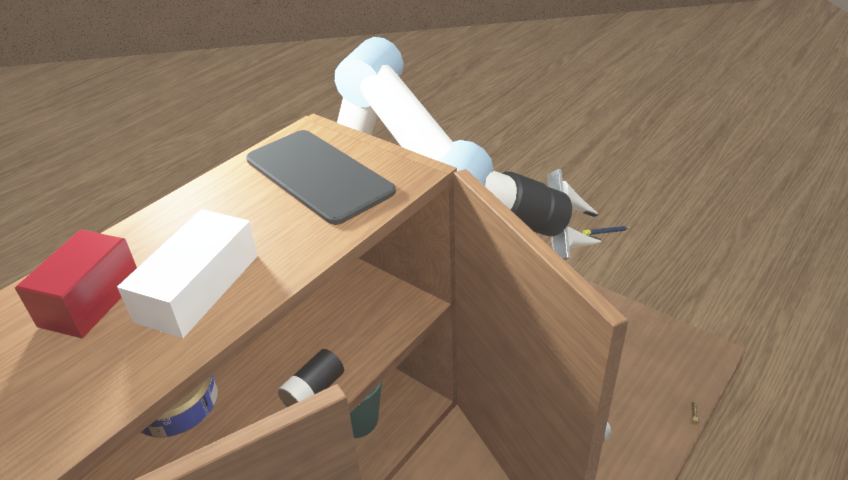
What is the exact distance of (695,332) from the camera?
982mm

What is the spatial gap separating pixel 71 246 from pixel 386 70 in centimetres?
45.5

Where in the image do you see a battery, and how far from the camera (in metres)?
(311, 378), 0.660 metres

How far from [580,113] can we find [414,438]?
7.805 ft

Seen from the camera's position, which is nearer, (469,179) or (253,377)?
(469,179)

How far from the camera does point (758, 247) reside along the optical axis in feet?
7.342

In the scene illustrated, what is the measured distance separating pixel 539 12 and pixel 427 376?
3304 millimetres

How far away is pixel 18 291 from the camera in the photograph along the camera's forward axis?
1.632 ft

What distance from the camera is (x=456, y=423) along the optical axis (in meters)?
0.877

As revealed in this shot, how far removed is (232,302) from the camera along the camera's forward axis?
0.537m

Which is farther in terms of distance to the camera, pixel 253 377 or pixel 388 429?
pixel 388 429

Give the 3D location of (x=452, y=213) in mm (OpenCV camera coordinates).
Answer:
(29, -27, 700)

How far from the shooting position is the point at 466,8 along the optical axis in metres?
3.731

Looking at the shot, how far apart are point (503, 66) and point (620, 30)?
767mm

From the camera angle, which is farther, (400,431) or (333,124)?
(400,431)

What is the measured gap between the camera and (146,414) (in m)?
0.460

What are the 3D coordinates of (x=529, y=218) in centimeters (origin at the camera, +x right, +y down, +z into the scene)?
(12.4, -2.5, 80.6)

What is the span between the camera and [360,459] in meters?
0.825
